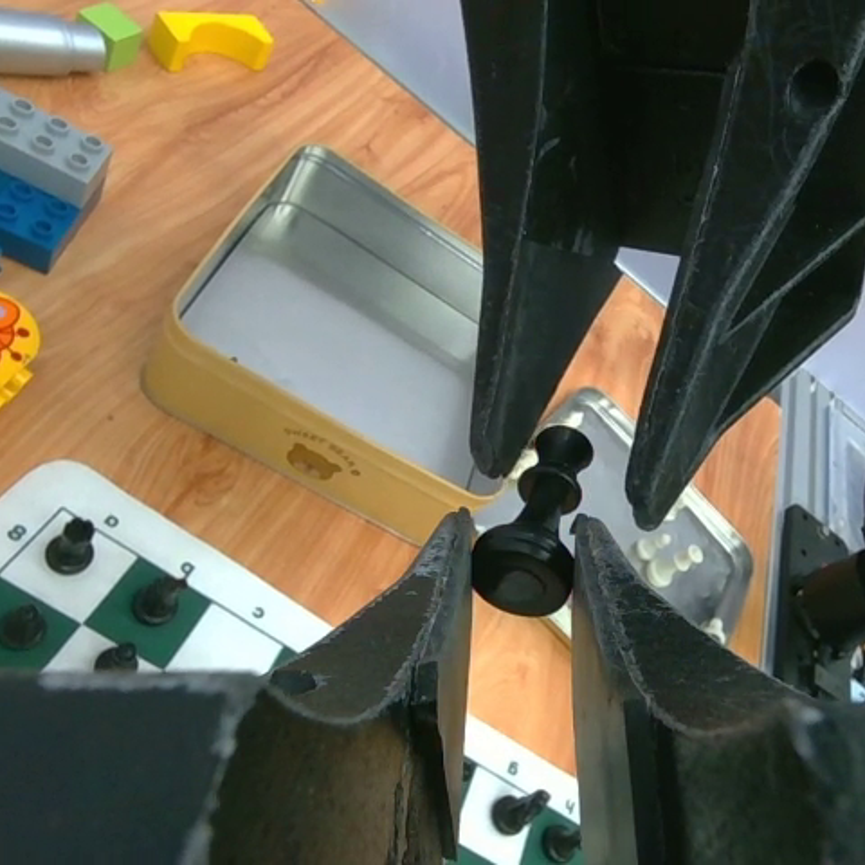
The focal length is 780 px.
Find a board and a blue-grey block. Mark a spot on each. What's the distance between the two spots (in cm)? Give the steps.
Board: at (240, 629), depth ≈ 34.7 cm
Blue-grey block: at (0, 130), depth ≈ 35.7 cm
Difference in the image plane ≈ 25.6 cm
Depth difference = 35.7 - 34.7 = 1.0 cm
Straight-line distance = √(difference in the image plane² + depth difference²) = √(25.6² + 1.0²) = 25.6 cm
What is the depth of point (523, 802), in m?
0.363
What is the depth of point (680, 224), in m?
0.189
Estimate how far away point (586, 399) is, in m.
0.566
